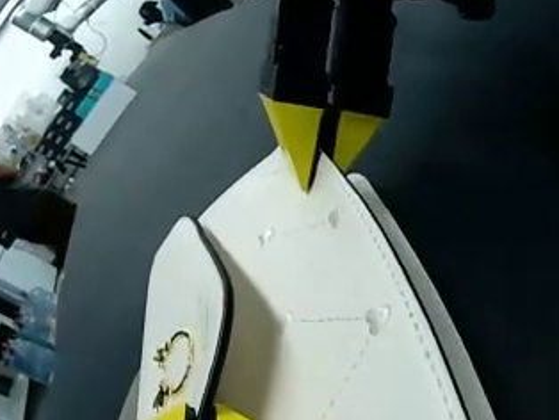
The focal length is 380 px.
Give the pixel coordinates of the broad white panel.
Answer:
[342, 369]

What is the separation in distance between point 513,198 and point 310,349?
111 millimetres

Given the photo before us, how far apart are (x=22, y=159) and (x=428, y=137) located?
241.44 inches

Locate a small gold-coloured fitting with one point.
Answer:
[170,365]

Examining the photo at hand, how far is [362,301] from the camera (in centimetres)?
12.0

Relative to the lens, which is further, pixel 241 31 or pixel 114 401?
pixel 241 31

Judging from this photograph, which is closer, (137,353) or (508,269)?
(508,269)

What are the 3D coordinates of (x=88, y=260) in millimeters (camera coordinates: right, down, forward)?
(-310, 77, 555)

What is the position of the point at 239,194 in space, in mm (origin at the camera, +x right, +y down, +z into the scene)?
(-21, -8, 201)

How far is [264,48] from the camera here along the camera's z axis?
0.500 metres

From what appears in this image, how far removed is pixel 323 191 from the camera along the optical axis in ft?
0.514

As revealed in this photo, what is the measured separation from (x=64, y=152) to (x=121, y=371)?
543.6cm

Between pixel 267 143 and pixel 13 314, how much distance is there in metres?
4.451

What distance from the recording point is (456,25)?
0.776 feet

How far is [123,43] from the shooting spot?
5.100 m

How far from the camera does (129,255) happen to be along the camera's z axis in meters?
0.418

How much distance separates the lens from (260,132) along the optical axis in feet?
1.155

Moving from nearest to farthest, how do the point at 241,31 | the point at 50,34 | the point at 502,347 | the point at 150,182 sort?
1. the point at 502,347
2. the point at 150,182
3. the point at 241,31
4. the point at 50,34

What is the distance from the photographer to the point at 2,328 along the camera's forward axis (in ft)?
9.985
